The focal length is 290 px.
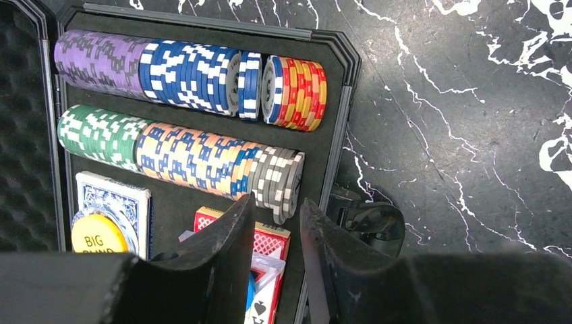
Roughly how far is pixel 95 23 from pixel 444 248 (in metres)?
0.292

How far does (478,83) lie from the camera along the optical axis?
0.183m

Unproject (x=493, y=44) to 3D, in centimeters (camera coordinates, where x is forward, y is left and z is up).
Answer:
(17.6, -13.0, 7.3)

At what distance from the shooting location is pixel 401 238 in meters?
0.207

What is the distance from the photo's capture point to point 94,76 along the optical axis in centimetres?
18.4

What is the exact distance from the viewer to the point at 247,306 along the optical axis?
18.3 centimetres

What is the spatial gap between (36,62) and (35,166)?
0.085 metres

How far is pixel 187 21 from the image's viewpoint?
0.172 metres

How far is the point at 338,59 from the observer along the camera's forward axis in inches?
6.15

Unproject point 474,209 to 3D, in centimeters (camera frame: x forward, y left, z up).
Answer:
(20.2, -13.6, -3.1)

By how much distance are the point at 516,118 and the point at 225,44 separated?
18.6cm

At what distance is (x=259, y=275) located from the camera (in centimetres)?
18.4

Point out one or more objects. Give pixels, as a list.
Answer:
- cased red deck (205, 219)

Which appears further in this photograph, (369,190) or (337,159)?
(369,190)

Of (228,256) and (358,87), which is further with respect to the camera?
(358,87)

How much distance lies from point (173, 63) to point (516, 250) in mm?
256

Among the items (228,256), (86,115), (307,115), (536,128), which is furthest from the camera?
(86,115)

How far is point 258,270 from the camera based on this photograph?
0.183 metres
